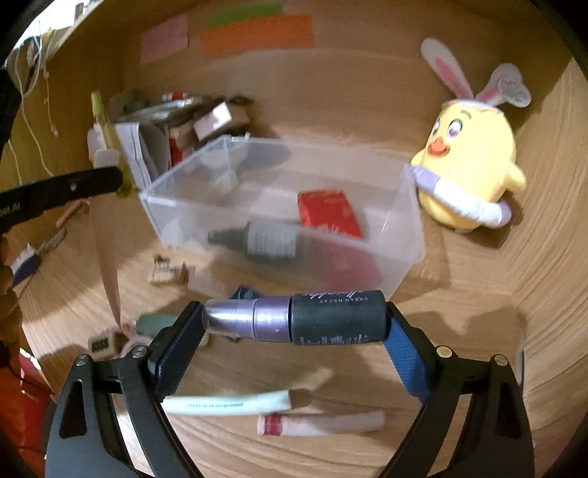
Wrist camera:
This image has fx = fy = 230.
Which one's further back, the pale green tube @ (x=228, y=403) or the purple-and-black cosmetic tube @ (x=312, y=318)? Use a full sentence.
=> Comparing the pale green tube @ (x=228, y=403) with the purple-and-black cosmetic tube @ (x=312, y=318), the object at greater depth is the pale green tube.
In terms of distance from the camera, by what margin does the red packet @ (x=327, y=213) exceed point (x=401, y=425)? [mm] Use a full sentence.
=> In this image, the red packet @ (x=327, y=213) is behind point (x=401, y=425) by roughly 133 mm.
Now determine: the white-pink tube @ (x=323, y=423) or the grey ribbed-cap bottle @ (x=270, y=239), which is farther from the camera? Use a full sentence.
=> In this photo, of the white-pink tube @ (x=323, y=423) and the grey ribbed-cap bottle @ (x=270, y=239), the more distant one is the grey ribbed-cap bottle.
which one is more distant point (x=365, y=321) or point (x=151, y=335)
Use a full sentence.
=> Between point (x=365, y=321) and point (x=151, y=335), the object deeper in the scene is point (x=151, y=335).
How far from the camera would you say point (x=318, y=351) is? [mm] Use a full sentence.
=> Point (x=318, y=351) lies at roughly 162 mm from the camera.
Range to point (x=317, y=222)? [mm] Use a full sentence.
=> The estimated depth of point (x=317, y=222) from the camera is 239 mm.
